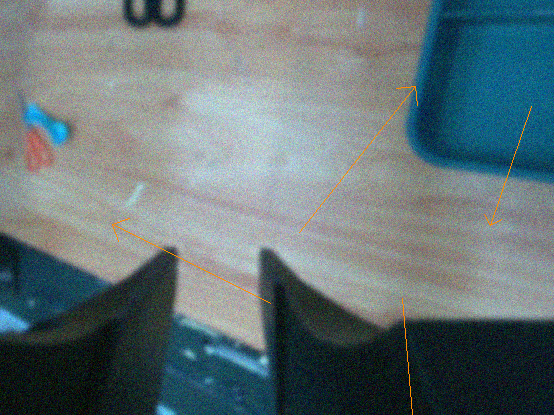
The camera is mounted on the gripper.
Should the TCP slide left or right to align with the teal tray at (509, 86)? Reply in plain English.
Relative to the gripper, the teal tray at (509, 86) is on the right.
